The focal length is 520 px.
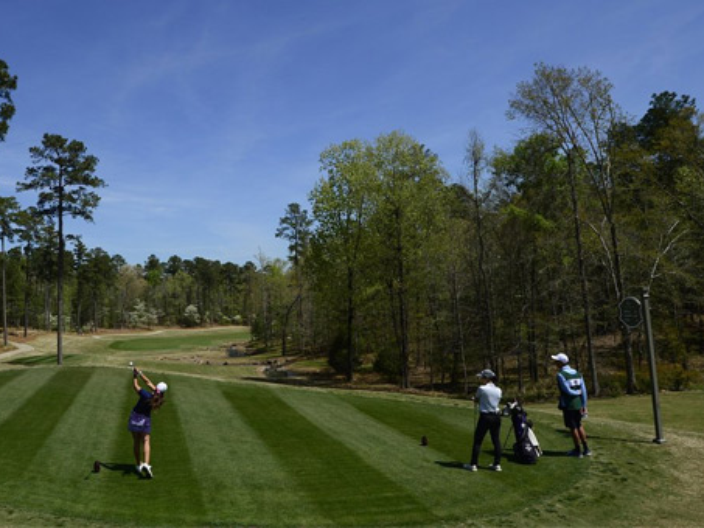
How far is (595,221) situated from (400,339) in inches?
679

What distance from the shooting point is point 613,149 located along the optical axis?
104 feet

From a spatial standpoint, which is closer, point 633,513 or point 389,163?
point 633,513

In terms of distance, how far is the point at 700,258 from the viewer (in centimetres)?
4396

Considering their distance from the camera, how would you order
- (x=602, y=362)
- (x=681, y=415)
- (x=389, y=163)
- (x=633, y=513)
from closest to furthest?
(x=633, y=513)
(x=681, y=415)
(x=389, y=163)
(x=602, y=362)

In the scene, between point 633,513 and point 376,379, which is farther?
point 376,379

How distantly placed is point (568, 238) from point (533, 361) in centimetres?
948

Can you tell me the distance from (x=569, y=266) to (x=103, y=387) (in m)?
34.5

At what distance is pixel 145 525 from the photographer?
8811 mm

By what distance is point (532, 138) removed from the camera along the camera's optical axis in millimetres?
33541

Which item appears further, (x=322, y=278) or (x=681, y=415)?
(x=322, y=278)

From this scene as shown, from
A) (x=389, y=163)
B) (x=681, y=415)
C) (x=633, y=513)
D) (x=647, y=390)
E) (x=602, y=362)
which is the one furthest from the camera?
(x=602, y=362)

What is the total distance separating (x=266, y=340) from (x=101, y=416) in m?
61.8

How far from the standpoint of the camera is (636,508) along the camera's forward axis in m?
10.6

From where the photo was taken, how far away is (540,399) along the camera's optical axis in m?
30.6

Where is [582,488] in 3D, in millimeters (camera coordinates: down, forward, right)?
(4857, 11486, 4956)

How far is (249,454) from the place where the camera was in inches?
508

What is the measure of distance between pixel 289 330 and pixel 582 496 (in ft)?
217

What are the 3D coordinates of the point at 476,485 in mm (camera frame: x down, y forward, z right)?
(4730, 11214, 2640)

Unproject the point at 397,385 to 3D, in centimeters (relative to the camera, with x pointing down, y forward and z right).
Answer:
(915, 3906, 334)

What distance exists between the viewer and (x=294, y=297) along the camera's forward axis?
7552cm

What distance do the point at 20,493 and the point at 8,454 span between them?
2.79m

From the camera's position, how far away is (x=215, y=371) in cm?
4619
